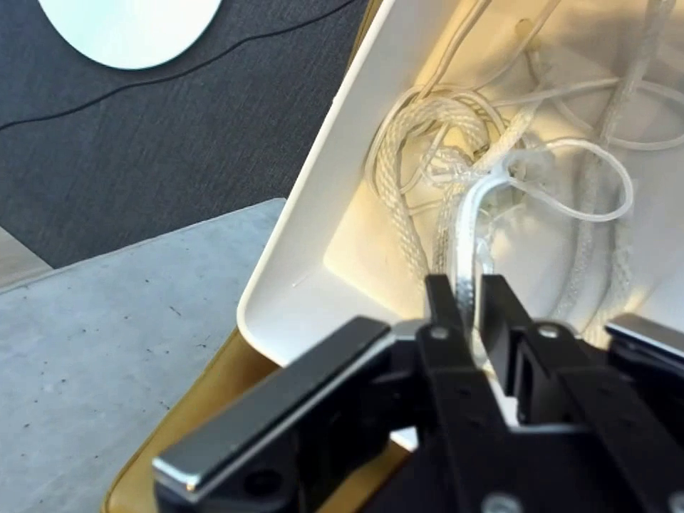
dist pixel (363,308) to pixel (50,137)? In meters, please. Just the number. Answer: 1.341
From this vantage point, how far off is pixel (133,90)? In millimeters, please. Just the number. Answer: 1390
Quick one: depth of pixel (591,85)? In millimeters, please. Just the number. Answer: 407
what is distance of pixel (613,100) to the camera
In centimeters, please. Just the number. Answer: 40.4
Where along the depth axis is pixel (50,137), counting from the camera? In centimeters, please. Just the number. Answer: 149.4
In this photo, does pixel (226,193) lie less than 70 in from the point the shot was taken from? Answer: Yes.
